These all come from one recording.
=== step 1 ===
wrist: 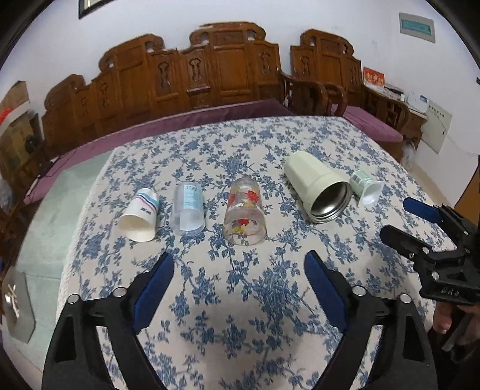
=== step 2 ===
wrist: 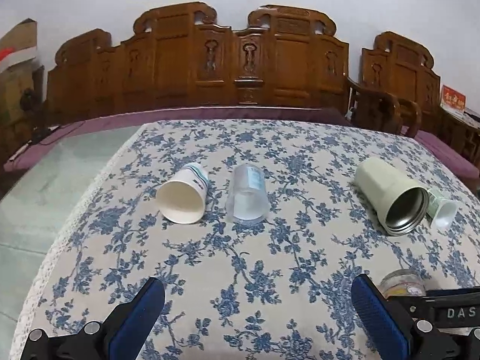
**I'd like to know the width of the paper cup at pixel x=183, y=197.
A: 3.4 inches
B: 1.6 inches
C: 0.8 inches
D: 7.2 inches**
A: 3.4 inches

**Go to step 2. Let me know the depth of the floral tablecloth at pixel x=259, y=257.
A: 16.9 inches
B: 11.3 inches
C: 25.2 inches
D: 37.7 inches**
B: 11.3 inches

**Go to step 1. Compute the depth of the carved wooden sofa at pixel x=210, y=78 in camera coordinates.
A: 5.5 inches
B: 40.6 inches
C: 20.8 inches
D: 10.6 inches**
B: 40.6 inches

